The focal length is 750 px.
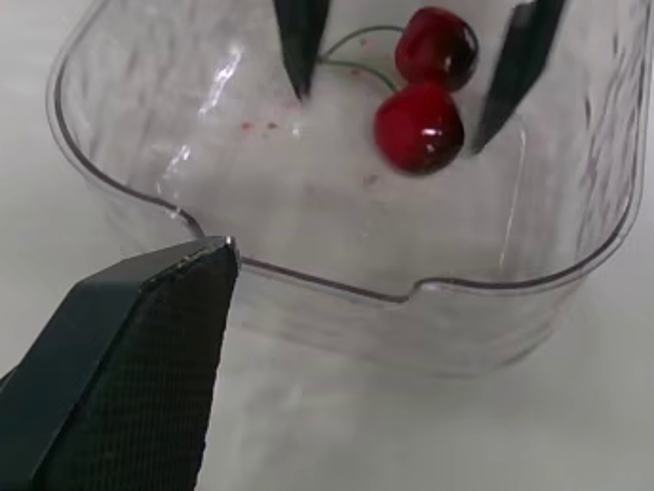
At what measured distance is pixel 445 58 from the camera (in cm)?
26.3

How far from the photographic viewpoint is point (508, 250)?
0.251 m

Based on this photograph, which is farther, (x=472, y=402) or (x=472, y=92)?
(x=472, y=92)

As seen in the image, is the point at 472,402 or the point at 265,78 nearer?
the point at 472,402

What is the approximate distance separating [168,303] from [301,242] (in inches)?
6.79

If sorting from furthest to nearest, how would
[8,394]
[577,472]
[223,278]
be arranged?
[577,472], [223,278], [8,394]

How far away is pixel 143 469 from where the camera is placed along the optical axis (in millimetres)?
75

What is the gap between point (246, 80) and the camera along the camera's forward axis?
284 mm

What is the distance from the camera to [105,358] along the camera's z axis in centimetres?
6.9

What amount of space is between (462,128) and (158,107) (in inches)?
4.19

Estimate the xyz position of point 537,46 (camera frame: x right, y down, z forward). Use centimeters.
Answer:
(6.1, -5.8, 20.9)

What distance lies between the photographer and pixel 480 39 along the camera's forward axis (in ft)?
0.982

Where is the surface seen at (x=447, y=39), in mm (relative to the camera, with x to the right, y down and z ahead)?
(43, -74, 262)

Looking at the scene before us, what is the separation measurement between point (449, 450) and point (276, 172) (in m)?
0.111

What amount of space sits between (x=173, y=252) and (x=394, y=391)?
0.147 meters

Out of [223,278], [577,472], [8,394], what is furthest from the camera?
[577,472]

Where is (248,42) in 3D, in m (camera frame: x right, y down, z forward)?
(-0.030, -0.078, 0.291)

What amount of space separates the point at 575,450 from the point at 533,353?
32 mm

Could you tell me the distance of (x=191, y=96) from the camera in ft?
0.906

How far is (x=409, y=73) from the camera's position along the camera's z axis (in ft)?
0.882

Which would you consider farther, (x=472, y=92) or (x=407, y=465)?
(x=472, y=92)

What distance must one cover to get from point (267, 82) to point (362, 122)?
4.0 cm

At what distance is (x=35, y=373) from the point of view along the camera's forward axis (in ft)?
0.225
